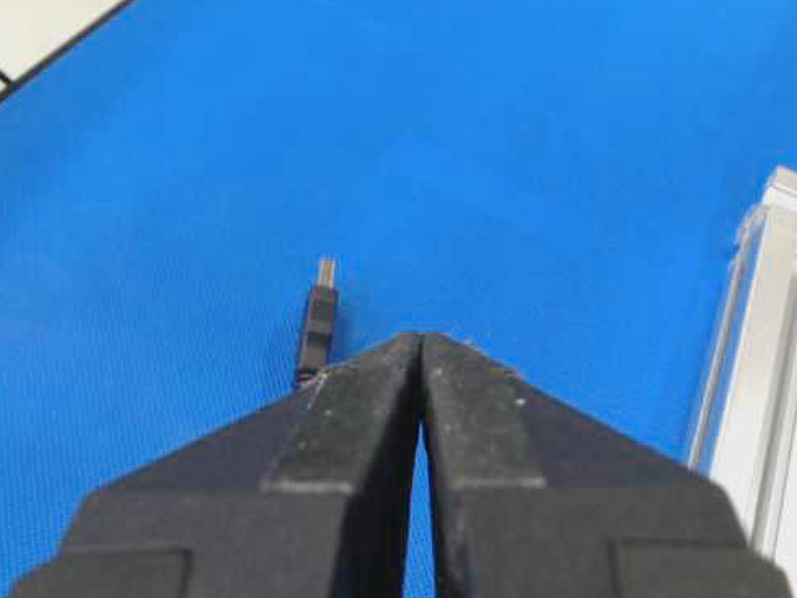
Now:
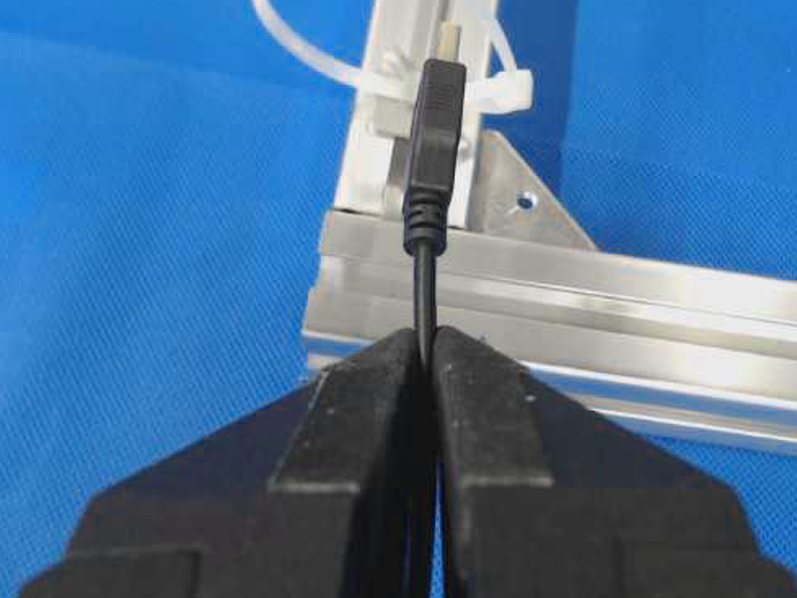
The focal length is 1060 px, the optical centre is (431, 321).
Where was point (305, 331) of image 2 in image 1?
out of view
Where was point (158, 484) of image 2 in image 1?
on the gripper
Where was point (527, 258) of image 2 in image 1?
out of view
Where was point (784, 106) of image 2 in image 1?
out of view
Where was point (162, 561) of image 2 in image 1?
on the gripper
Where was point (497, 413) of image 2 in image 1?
on the gripper
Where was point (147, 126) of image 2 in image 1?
out of view
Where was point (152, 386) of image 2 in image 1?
out of view
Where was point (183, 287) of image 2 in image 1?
out of view
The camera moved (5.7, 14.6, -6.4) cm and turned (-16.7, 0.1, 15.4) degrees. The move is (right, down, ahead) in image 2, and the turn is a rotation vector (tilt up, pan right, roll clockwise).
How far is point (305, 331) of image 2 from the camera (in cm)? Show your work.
Same point in image 1: out of view, so can't triangulate
Depth by eye ≈ 21.5 cm
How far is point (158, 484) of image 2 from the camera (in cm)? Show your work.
Same point in image 1: it moves with the camera, so can't triangulate
Depth by eye ≈ 8.3 cm
